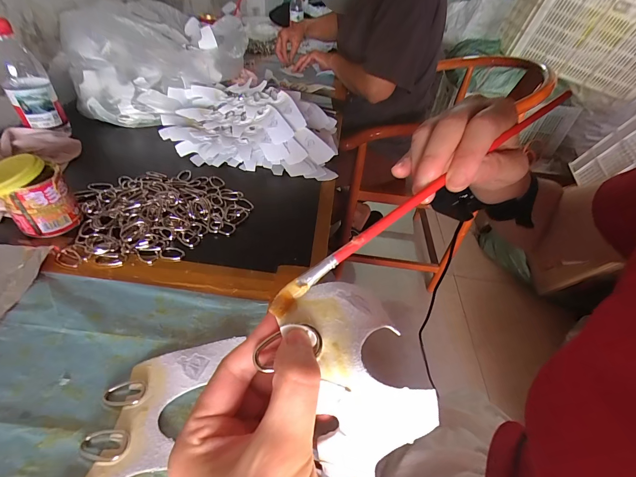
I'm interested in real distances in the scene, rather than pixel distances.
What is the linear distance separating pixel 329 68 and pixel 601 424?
1040 millimetres

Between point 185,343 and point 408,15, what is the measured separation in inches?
32.31

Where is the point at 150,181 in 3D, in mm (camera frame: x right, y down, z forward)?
(-247, -84, 455)

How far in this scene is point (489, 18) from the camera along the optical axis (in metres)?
1.789

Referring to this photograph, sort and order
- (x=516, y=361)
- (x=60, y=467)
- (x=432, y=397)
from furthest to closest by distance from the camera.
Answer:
1. (x=516, y=361)
2. (x=60, y=467)
3. (x=432, y=397)

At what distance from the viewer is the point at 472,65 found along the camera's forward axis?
1.200 m

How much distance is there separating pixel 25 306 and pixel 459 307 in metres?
1.419

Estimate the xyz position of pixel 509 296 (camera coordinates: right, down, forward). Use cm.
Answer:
(84.3, 25.5, 136.0)

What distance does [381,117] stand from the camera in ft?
3.057

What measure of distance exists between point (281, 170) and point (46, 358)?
0.391m

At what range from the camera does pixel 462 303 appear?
1379 millimetres

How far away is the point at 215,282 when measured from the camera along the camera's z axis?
1.147ft

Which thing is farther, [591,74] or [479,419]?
[591,74]

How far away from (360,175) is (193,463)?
0.970 m

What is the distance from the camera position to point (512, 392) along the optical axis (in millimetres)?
1120

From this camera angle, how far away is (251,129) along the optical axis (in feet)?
1.812

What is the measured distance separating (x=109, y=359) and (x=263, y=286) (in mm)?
154

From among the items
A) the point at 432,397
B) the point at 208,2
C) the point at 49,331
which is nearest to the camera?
the point at 432,397

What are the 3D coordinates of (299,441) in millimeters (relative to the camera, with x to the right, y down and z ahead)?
(-7, 77, 117)

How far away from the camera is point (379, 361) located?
45.90 inches

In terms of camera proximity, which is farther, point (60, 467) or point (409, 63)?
point (409, 63)

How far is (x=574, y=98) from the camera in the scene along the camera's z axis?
1446 mm

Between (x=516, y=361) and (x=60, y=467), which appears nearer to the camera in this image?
(x=60, y=467)
